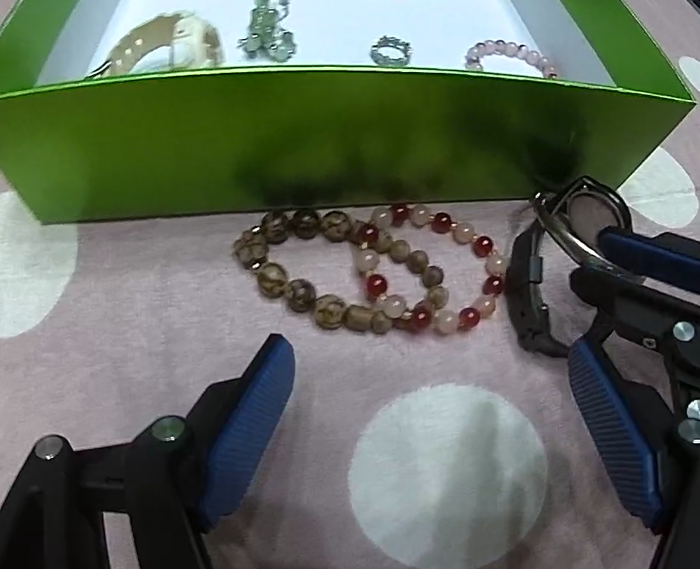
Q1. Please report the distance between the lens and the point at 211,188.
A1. That's 15.5 cm.

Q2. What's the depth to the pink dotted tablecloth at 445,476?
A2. Approximately 14.4 cm.

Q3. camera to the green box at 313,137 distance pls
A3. Around 13.7 cm.

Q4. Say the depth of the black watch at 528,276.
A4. About 15.1 cm from the camera.

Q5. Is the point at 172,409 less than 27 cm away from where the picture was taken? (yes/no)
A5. Yes

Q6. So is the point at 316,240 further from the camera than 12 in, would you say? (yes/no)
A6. No

